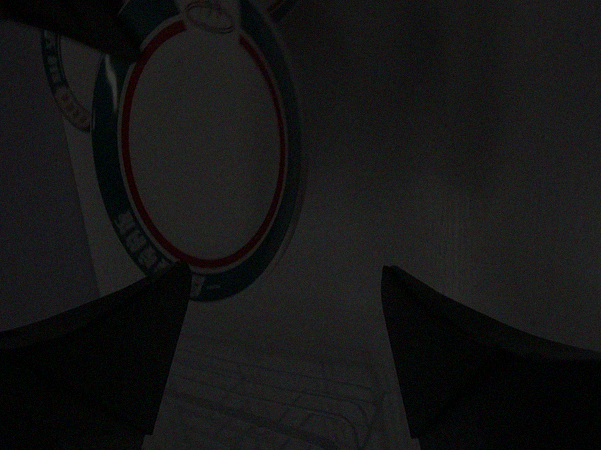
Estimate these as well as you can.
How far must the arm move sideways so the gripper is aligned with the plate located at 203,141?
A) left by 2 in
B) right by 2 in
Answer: A)
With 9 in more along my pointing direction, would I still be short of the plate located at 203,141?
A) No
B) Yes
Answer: A)
